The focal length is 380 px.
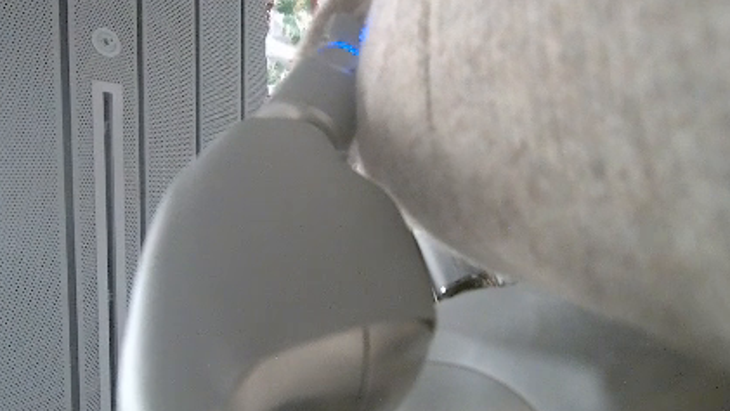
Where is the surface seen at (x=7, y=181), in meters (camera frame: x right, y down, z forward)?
(-0.892, -0.056, 0.955)

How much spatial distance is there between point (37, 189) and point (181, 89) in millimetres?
507

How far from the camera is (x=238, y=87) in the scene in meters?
1.509

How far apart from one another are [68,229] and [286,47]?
84.0 cm

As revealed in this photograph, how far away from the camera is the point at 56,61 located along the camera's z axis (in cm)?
101.8

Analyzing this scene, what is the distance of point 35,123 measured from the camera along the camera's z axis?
99.1 centimetres

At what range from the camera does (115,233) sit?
1.172 m

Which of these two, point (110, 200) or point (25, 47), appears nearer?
point (25, 47)

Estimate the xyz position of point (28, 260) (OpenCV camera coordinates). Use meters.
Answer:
(-0.877, 0.132, 1.002)

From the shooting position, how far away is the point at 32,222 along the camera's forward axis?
100.2 centimetres

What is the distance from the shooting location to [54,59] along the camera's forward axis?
39.94 inches

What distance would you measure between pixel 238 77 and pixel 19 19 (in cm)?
66.6

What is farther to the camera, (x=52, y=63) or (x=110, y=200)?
(x=110, y=200)

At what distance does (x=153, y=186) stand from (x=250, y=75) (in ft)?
1.858

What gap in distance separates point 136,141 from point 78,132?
0.155 m

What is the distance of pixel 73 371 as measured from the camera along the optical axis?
1.104m

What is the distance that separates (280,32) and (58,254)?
0.871 meters

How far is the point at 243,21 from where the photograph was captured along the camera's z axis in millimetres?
1508

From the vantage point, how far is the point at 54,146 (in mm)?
1030

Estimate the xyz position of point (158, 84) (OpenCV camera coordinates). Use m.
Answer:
(-0.678, -0.367, 1.250)
